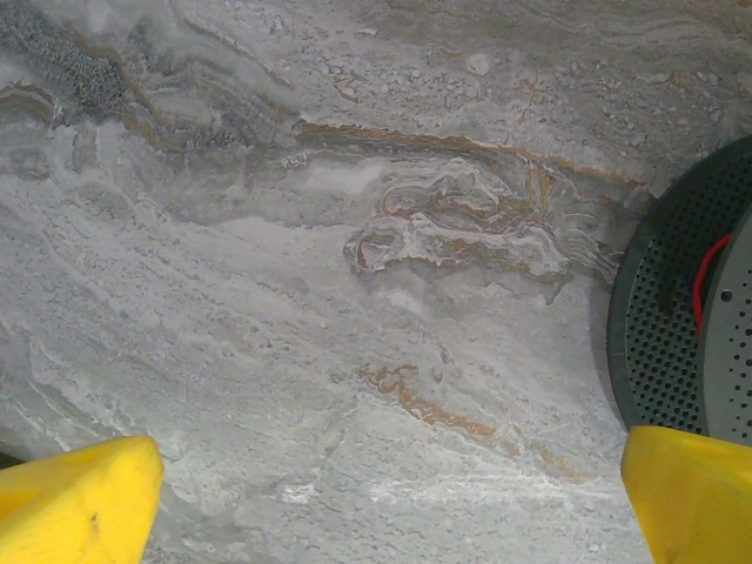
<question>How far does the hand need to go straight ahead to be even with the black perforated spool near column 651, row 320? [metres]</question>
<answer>roughly 0.120 m</answer>
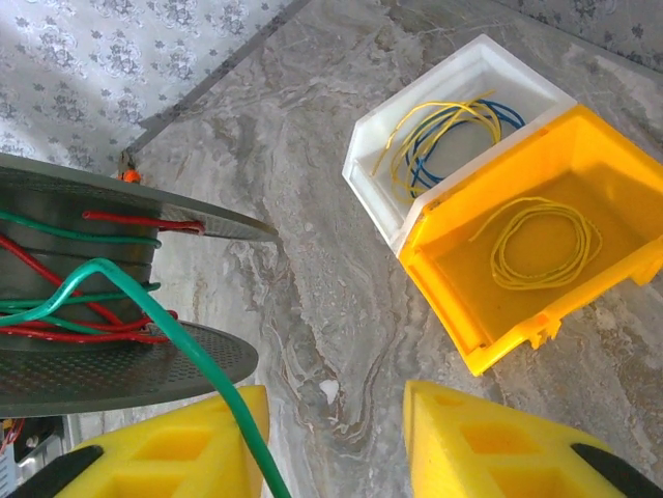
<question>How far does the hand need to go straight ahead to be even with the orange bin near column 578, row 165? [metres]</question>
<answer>roughly 0.266 m</answer>
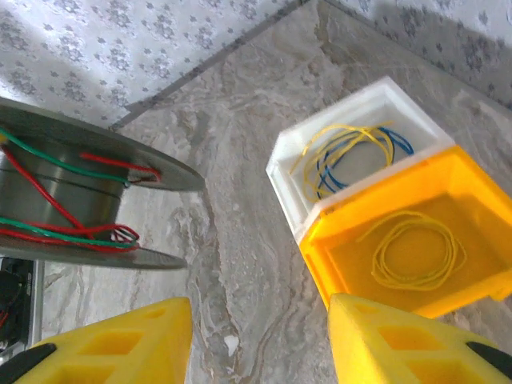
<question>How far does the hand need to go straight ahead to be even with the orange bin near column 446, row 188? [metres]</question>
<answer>roughly 0.226 m</answer>
